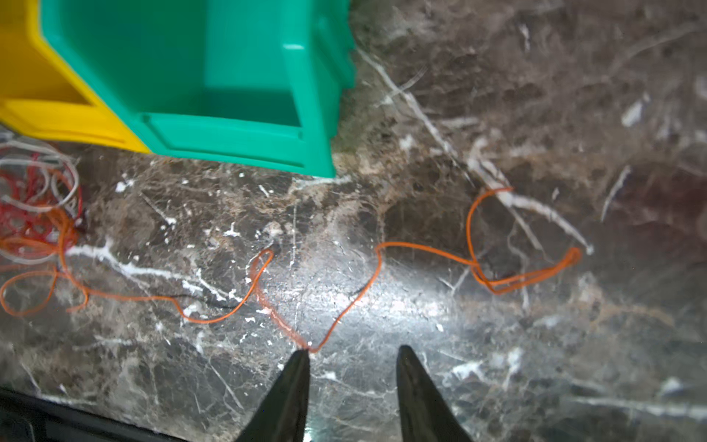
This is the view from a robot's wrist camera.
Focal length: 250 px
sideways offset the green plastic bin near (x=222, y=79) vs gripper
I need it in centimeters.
left 9.2 centimetres
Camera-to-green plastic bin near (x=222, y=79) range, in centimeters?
17.1 centimetres
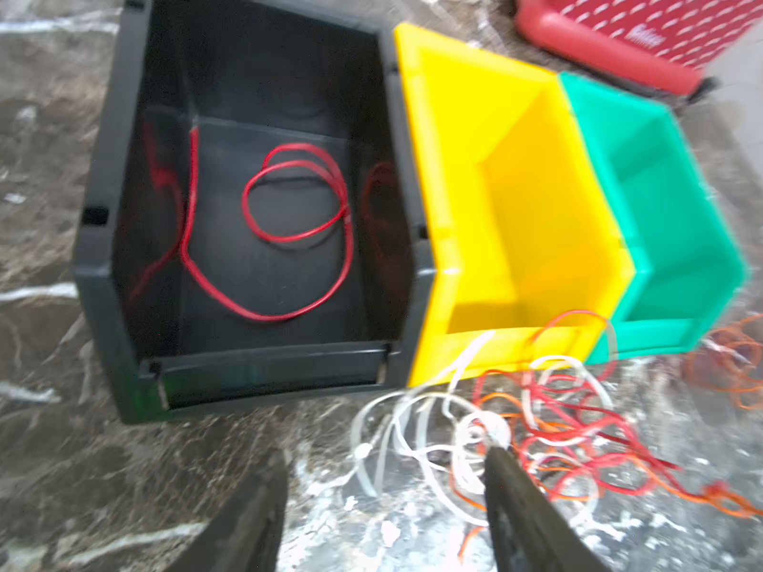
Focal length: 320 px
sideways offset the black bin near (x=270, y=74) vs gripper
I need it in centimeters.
left 6.6 centimetres
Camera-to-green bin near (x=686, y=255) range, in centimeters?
24.5 centimetres
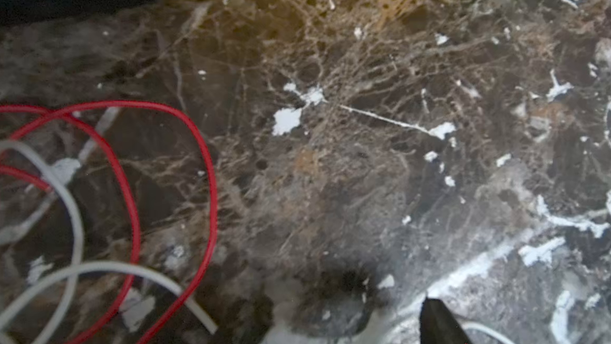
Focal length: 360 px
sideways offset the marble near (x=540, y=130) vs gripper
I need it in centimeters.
right 7.9 centimetres
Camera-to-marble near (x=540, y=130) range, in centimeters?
13.9 centimetres
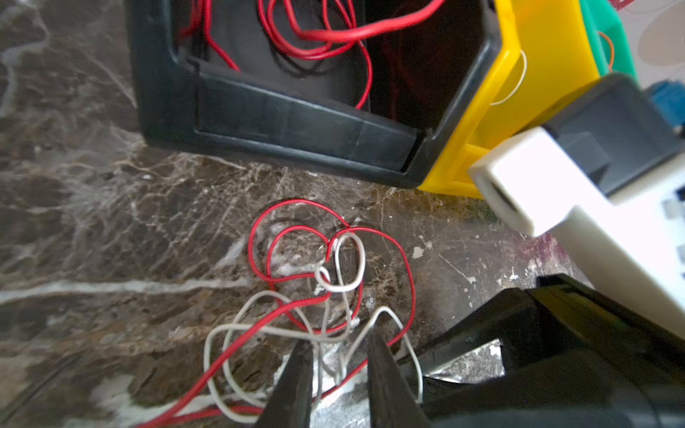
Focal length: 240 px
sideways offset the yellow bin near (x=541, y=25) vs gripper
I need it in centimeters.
right 15.1 centimetres
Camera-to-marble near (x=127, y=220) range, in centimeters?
9.3 centimetres
